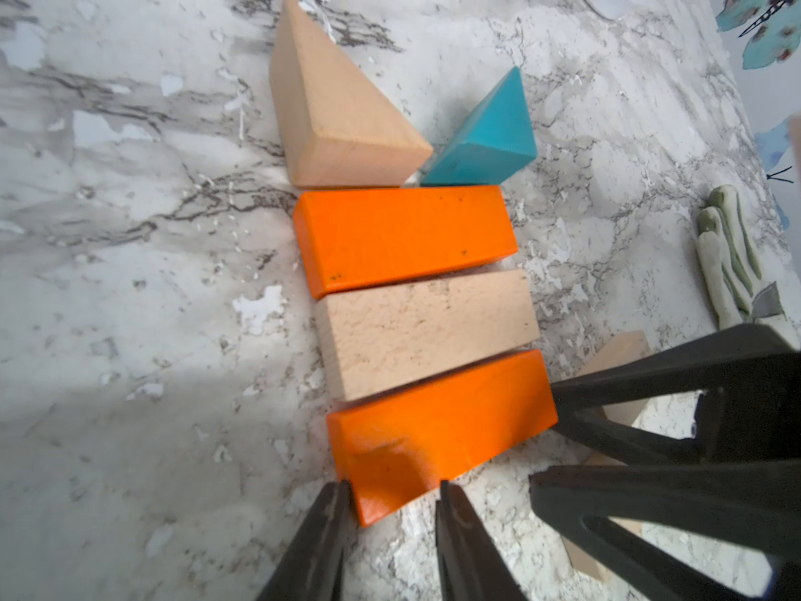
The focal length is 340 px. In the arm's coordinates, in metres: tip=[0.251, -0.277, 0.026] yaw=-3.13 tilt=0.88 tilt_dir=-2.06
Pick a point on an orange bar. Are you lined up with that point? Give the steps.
Orange bar: at (406, 441)
Where the gripper would land if lowered straight down: (388, 494)
Gap right in the picture ~ 0.005 m
Gap up in the picture ~ 0.013 m
Picture right, in the arm's axes = (cos(yaw), sin(yaw)) = (cos(-3.13), sin(-3.13)) = (-1.000, -0.012)
Picture up, in the arm's axes = (-sin(yaw), cos(yaw)) = (0.012, -1.000)
Move = gap right * picture right + gap up * picture up = 0.005 * (-1.000, -0.012) + 0.013 * (0.012, -1.000) = (-0.005, -0.013) m
Goal = tip + move = (0.251, -0.277) + (-0.005, -0.013) = (0.246, -0.290) m
Length of the move = sqrt((-0.005)**2 + (-0.013)**2) = 0.014 m
Lined up (within 0.02 m)? 0.014 < 0.02, so yes
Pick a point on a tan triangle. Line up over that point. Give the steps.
Tan triangle: at (353, 142)
Where the gripper would land if lowered straight down: (388, 494)
Gap right in the picture ~ -0.021 m
Gap up in the picture ~ 0.089 m
Picture right, in the arm's axes = (cos(yaw), sin(yaw)) = (cos(-3.13), sin(-3.13)) = (-1.000, -0.012)
Picture up, in the arm's axes = (-sin(yaw), cos(yaw)) = (0.012, -1.000)
Move = gap right * picture right + gap up * picture up = -0.021 * (-1.000, -0.012) + 0.089 * (0.012, -1.000) = (0.022, -0.089) m
Goal = tip + move = (0.251, -0.277) + (0.022, -0.089) = (0.273, -0.366) m
Length of the move = sqrt(0.022**2 + (-0.089)**2) = 0.092 m
Lined up already (within 0.02 m)? 0.092 >= 0.02, so no
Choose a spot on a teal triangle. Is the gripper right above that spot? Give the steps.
Teal triangle: at (490, 148)
Where the gripper would land if lowered straight down: (388, 494)
Gap right in the picture ~ 0.032 m
Gap up in the picture ~ 0.107 m
Picture right, in the arm's axes = (cos(yaw), sin(yaw)) = (cos(-3.13), sin(-3.13)) = (-1.000, -0.012)
Picture up, in the arm's axes = (-sin(yaw), cos(yaw)) = (0.012, -1.000)
Move = gap right * picture right + gap up * picture up = 0.032 * (-1.000, -0.012) + 0.107 * (0.012, -1.000) = (-0.031, -0.107) m
Goal = tip + move = (0.251, -0.277) + (-0.031, -0.107) = (0.220, -0.384) m
Length of the move = sqrt((-0.031)**2 + (-0.107)**2) = 0.111 m
Lined up (within 0.02 m)? 0.111 >= 0.02, so no
